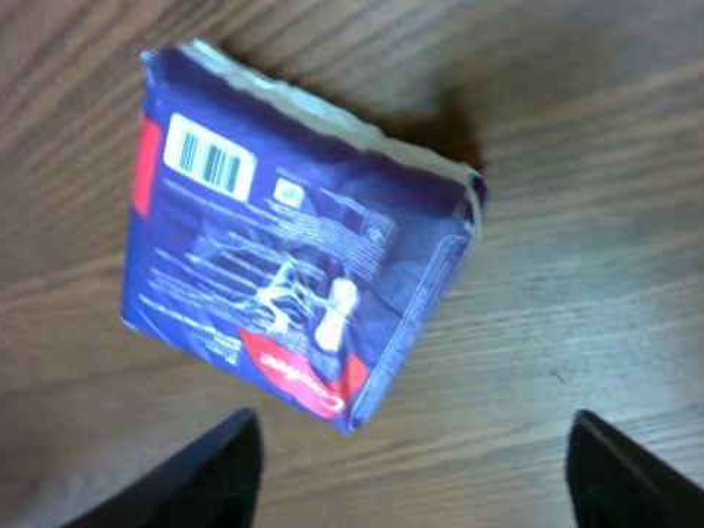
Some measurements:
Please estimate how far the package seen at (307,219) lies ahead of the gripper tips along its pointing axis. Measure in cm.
~8.5 centimetres
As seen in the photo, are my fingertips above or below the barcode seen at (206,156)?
below
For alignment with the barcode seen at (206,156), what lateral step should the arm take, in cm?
7.2 centimetres to the left
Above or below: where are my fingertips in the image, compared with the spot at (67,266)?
below
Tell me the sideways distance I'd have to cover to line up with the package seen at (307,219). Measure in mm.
37 millimetres to the left
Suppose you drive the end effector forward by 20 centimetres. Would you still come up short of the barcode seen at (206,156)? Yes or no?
no
